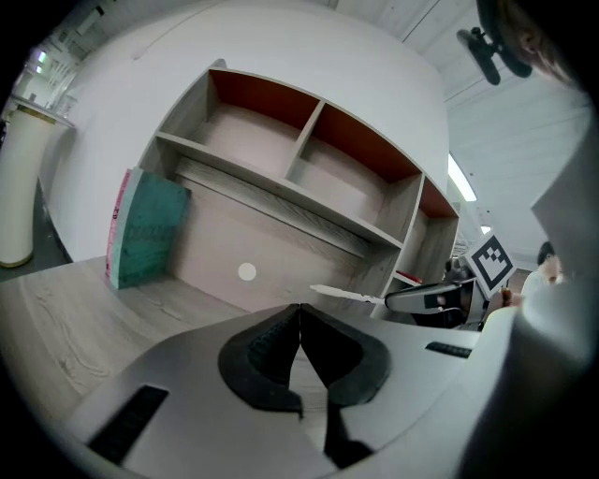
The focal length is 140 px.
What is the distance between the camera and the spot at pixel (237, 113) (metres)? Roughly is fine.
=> 0.32 metres.
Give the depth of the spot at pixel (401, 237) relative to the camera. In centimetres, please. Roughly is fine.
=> 29 centimetres.
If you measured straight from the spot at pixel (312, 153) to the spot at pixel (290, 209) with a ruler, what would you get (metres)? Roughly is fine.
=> 0.18 metres.
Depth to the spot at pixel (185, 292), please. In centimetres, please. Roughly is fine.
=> 31 centimetres.
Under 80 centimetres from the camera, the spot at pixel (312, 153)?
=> Yes.
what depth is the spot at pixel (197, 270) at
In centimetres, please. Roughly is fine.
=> 35 centimetres.
